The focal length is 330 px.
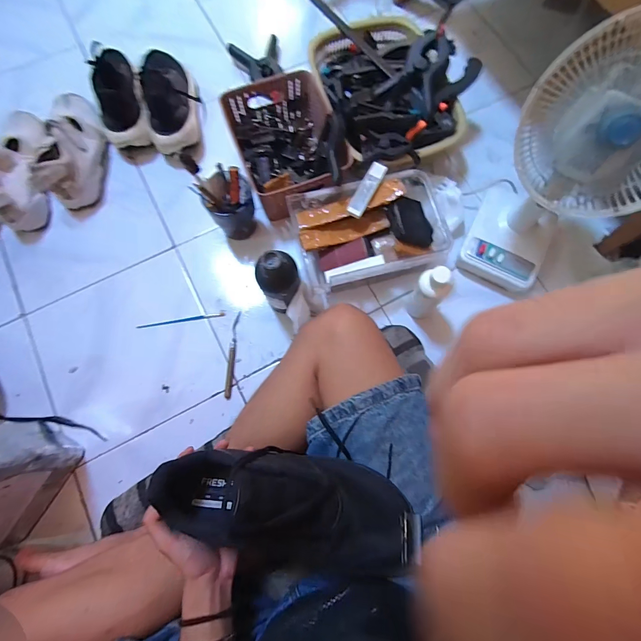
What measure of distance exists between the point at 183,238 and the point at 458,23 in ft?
2.81

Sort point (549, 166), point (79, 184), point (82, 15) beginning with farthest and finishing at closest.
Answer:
point (82, 15)
point (79, 184)
point (549, 166)

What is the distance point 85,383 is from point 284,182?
1.678 feet

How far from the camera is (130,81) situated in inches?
28.05

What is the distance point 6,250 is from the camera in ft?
2.16

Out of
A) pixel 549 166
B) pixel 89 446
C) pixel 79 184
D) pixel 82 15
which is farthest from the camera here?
pixel 82 15

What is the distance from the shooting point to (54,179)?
1.952 ft

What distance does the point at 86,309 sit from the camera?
0.61 metres

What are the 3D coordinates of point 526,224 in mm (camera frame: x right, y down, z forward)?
(369, -173, 593)

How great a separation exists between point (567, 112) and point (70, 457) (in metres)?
0.88

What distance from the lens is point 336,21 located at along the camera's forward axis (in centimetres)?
66.4

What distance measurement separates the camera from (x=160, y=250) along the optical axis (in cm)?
65.7

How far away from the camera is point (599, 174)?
0.46 m

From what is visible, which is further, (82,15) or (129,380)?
(82,15)

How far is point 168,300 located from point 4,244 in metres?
0.36

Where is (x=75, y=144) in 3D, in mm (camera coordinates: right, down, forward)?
(-483, -347, 650)

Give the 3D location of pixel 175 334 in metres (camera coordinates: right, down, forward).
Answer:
(-0.269, 0.027, 0.614)

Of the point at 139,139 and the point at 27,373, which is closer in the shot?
the point at 27,373

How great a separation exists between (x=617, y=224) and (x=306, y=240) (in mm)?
585

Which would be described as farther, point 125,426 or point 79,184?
point 79,184

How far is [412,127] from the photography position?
1.973ft

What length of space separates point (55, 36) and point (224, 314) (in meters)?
0.83

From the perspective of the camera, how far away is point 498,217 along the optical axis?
24.46 inches
